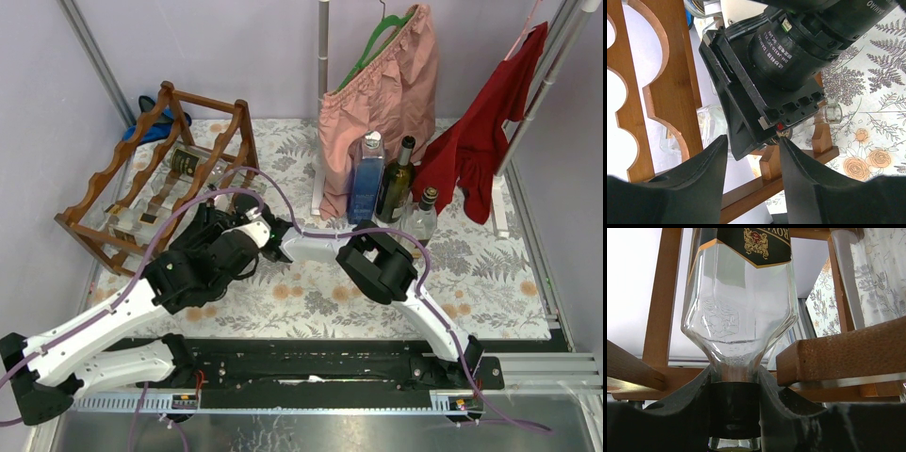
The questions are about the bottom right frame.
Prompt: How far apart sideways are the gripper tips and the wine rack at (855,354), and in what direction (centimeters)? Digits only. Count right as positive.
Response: 3.9

